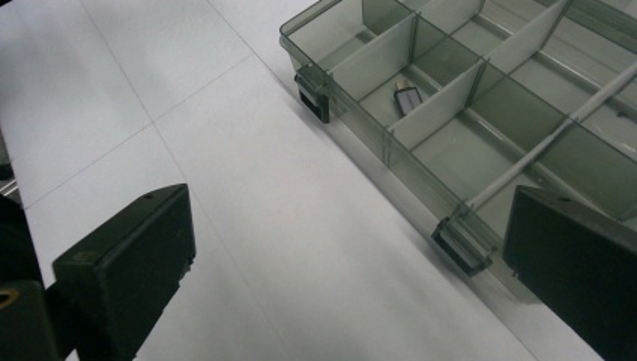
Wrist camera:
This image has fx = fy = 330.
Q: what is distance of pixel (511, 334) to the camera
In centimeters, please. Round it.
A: 15 centimeters
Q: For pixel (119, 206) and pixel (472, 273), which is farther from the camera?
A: Pixel (119, 206)
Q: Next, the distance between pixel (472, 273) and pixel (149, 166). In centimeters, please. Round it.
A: 21 centimeters
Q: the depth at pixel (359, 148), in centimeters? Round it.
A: 20 centimeters
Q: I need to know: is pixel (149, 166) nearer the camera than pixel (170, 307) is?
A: No
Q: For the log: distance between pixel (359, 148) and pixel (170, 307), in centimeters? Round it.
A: 14 centimeters
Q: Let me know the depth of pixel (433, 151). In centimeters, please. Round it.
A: 19 centimeters
